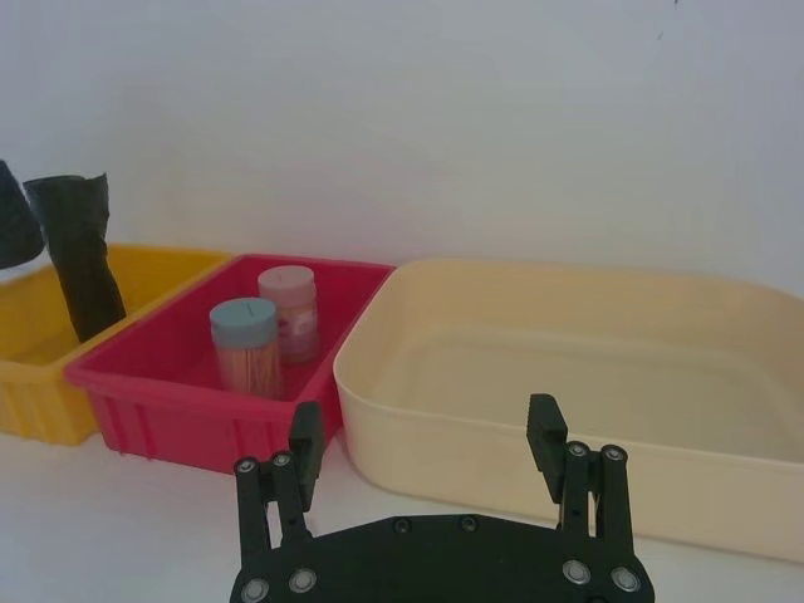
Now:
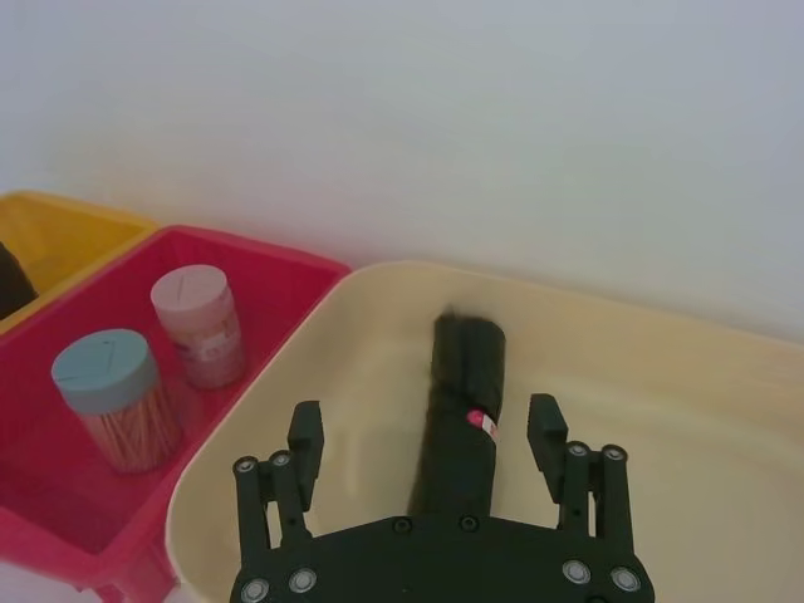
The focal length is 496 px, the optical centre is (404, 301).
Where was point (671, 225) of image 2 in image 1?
[620, 211]
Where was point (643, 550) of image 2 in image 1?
[650, 423]
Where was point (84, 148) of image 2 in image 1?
[160, 206]
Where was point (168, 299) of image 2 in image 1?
[273, 282]
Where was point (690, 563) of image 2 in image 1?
[683, 425]
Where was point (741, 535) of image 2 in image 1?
[712, 408]
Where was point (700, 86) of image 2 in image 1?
[623, 118]
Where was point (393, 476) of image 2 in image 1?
[457, 402]
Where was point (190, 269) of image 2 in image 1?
[281, 267]
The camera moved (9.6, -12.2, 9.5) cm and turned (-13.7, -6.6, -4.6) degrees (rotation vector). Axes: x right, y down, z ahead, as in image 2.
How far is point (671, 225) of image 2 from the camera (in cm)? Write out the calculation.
In image 1: (620, 211)
Lens distortion: small
With the camera's turn undone = (620, 211) rotated by (13.7, 6.6, 4.6) degrees = (725, 93)
Shift in y = 93 - 225 = -132 px
Pixels from centre = 93 - 301 = -208 px
Depth = (focal length * move down - pixels from centre * move ahead) / shift = (496 * (-12.2) - (-208) * 9.5) / (-132) = (-6051.2 - (-1976)) / (-132) = -4075.2 / (-132) = 30.9 cm
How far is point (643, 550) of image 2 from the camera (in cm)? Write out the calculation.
In image 1: (650, 423)
Lens distortion: small
With the camera's turn undone = (650, 423) rotated by (13.7, 6.6, 4.6) degrees = (709, 328)
Shift in y = 328 - 550 = -222 px
Pixels from centre = 328 - 301 = 27 px
Depth = (focal length * move down - pixels from centre * move ahead) / shift = (496 * (-12.2) - 27 * 9.5) / (-222) = (-6051.2 - 256.5) / (-222) = -6307.7 / (-222) = 28.4 cm
